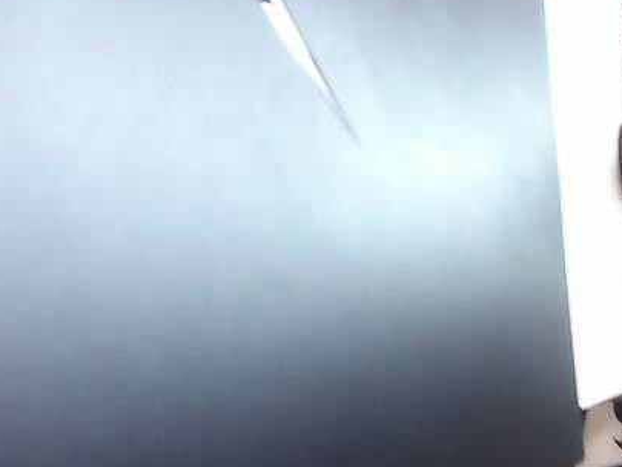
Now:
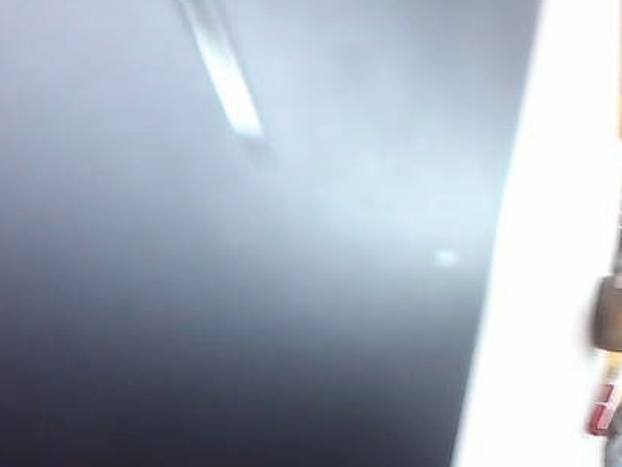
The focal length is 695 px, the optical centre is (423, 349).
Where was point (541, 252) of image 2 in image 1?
[562, 114]
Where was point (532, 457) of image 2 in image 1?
[594, 325]
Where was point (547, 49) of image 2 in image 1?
out of view
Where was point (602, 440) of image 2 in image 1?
out of view
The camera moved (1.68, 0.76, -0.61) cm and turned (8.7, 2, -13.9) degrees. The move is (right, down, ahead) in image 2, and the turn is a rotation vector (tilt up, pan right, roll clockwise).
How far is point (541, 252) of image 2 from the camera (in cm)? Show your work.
Same point in image 1: (562, 114)
Lens distortion: small
With the camera's turn undone = (562, 114) rotated by (-8.7, -2, 13.9) degrees = (570, 262)
Disparity in x = 570 − 541 = 29 px
Pixels from centre = 570 − 423 = 147 px
Depth = (focal length × move right − pixels from centre × move ahead) / disparity = (695 × 1.68 − 147 × (-0.61)) / 29 = (1167.6 − (-89.67)) / 29 = 1257.27 / 29 = 43.4 cm
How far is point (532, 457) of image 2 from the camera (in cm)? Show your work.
Same point in image 1: (594, 325)
Lens distortion: small
With the camera's turn undone = (594, 325) rotated by (-8.7, -2, 13.9) degrees = (558, 469)
Disparity in x = 558 − 532 = 26 px
Pixels from centre = 558 − 423 = 135 px
Depth = (focal length × move right − pixels from centre × move ahead) / disparity = (695 × 1.68 − 135 × (-0.61)) / 26 = (1167.6 − (-82.35)) / 26 = 1249.95 / 26 = 48.1 cm
